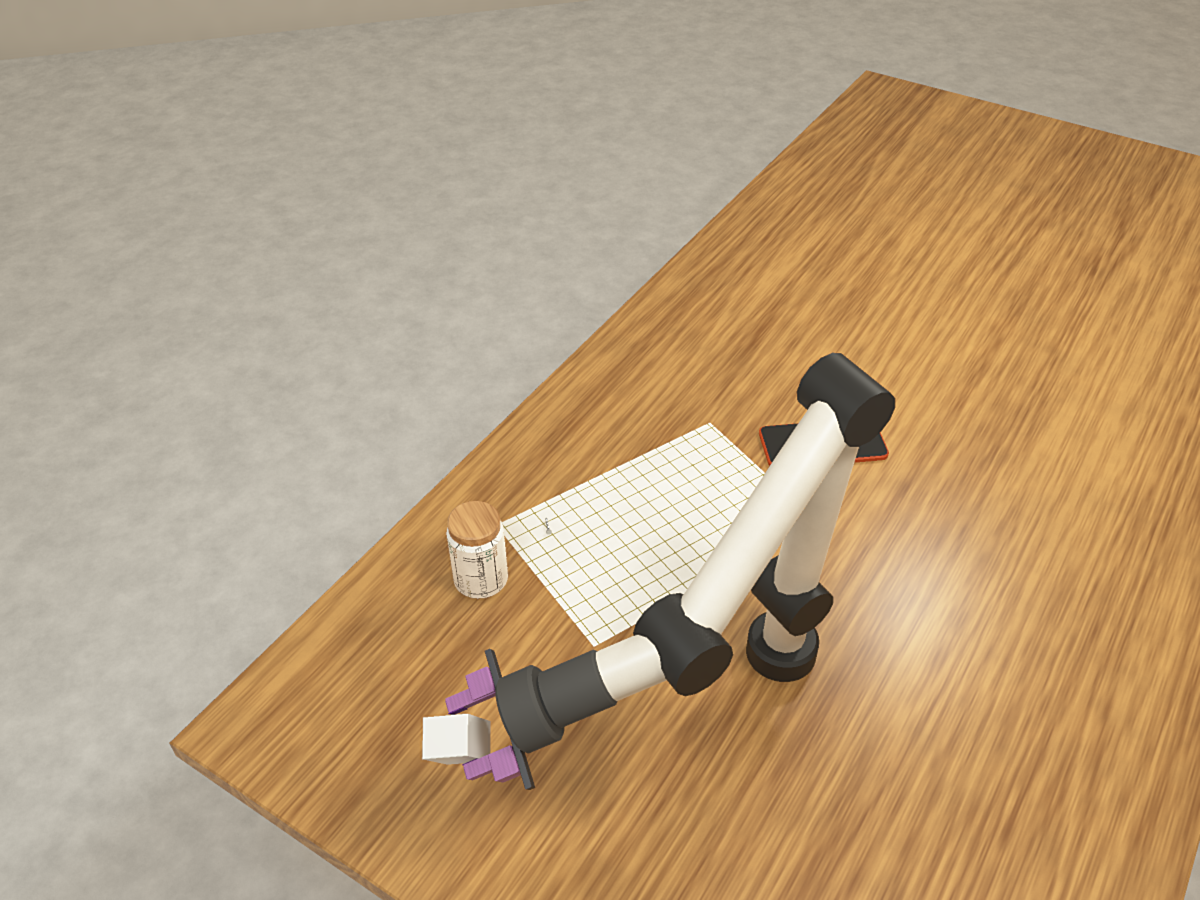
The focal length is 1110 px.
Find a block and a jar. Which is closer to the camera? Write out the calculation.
Block: at (455, 738), depth ≈ 93.4 cm
Jar: at (477, 549), depth ≈ 121.4 cm
Comparison: 93.4 < 121.4
Answer: block
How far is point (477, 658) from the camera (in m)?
1.217
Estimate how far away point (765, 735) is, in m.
1.146
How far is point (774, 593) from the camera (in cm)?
112.5
